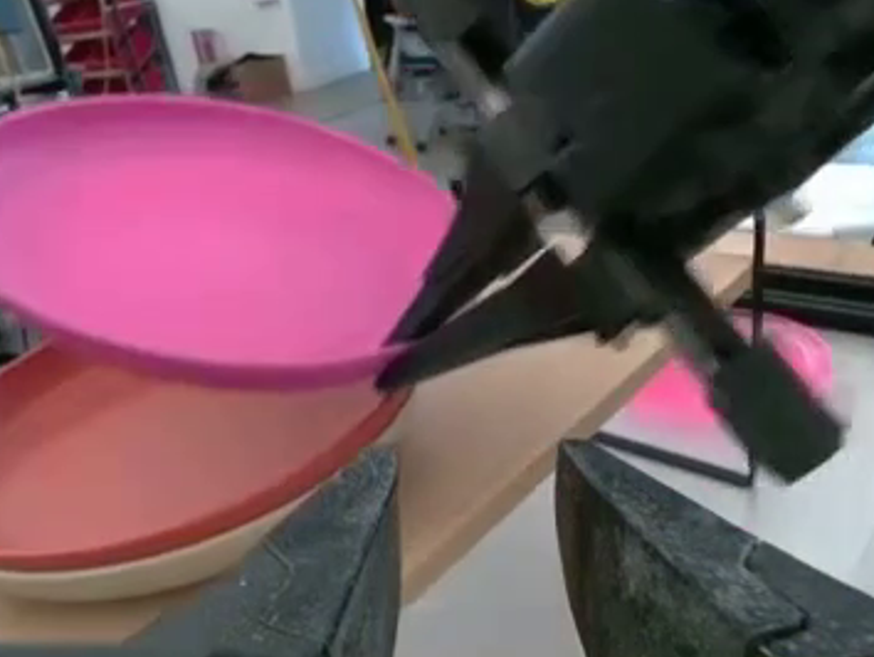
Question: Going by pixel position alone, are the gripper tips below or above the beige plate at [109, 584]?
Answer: Above

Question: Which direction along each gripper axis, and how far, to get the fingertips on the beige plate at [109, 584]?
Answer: Left 3.9 inches, down 3.7 inches and forward 4.1 inches

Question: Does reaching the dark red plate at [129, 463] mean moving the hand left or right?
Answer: Left

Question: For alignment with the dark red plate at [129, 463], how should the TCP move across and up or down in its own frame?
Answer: Left 4.5 inches and down 3.6 inches

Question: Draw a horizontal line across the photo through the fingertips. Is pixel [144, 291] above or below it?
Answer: Above

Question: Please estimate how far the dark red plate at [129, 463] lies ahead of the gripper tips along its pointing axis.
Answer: About 6.8 inches

